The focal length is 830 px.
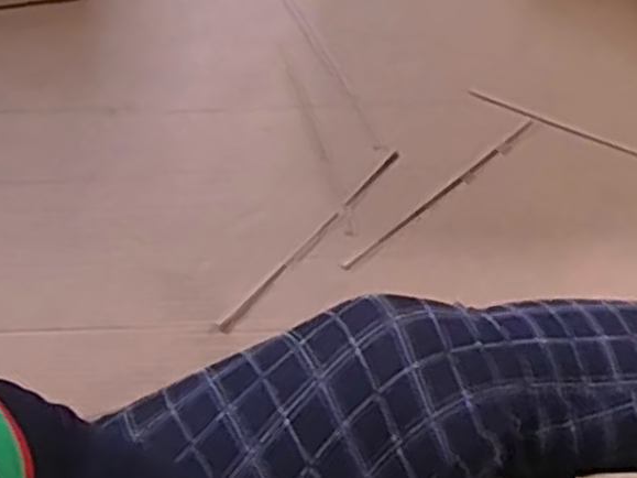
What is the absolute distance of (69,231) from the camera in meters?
0.773

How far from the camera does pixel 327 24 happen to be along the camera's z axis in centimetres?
87.5

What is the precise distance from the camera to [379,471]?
0.511m

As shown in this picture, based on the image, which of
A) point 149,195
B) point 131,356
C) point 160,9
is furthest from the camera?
point 160,9

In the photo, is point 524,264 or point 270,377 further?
point 524,264

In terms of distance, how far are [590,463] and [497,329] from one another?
11.5cm

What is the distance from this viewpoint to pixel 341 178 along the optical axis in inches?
30.99

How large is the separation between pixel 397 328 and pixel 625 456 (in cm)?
19.5

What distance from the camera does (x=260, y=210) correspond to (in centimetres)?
77.2

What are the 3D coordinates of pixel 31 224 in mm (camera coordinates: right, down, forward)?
(-271, -14, 779)

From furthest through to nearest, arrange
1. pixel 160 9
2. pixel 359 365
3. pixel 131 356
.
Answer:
pixel 160 9, pixel 131 356, pixel 359 365

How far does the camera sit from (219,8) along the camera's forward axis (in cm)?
87.7

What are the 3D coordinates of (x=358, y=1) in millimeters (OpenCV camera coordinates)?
(43, -256, 893)

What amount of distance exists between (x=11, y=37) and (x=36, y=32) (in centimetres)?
2.6

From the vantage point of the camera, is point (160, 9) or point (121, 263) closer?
point (121, 263)

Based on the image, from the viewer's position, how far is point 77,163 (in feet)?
2.626

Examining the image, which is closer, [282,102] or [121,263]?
[121,263]

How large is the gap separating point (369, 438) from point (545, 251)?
0.303 m

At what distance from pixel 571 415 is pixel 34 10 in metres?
0.675

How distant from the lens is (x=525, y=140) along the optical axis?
2.602ft

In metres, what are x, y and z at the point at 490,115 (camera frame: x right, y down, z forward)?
(0.168, -0.121, 0.809)

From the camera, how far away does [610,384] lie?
577 millimetres

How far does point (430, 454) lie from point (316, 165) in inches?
14.00
